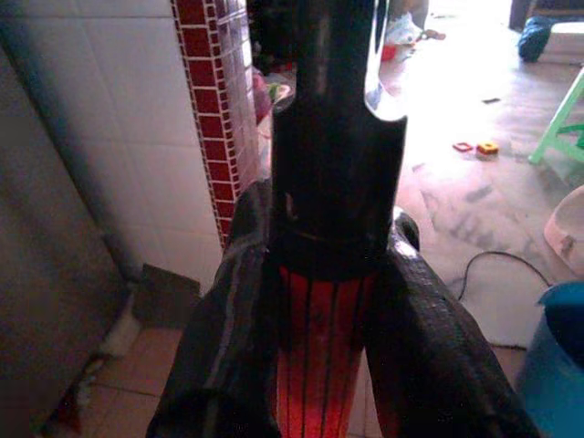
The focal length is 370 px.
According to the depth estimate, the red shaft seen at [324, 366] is 8.3 centimetres from the camera.
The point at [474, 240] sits 118.6 centimetres from the camera.
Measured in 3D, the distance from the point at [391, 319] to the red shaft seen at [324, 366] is 2.4 centimetres.
